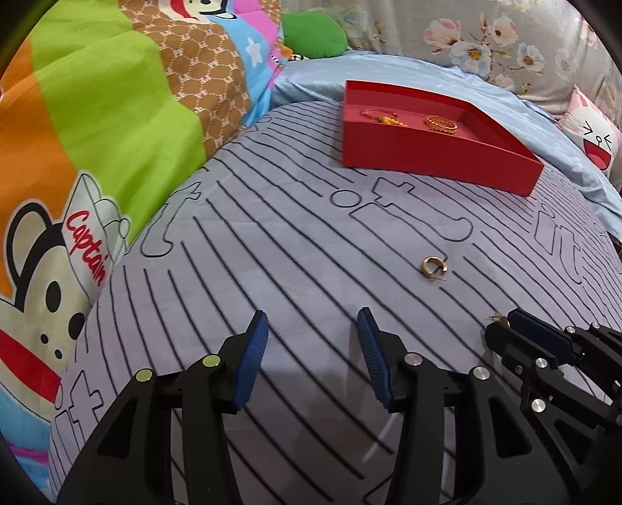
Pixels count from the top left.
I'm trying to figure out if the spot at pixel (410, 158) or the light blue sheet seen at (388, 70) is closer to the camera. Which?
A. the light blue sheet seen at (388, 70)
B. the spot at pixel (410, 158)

B.

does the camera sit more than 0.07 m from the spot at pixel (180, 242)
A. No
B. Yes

B.

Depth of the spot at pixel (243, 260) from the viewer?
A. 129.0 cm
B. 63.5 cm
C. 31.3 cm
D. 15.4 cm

D.

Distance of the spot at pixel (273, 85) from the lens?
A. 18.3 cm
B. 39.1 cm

B.

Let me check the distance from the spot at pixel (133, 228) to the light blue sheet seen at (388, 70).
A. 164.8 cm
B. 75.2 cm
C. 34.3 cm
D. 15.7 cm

B.

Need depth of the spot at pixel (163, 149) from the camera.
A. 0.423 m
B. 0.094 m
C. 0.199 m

C.

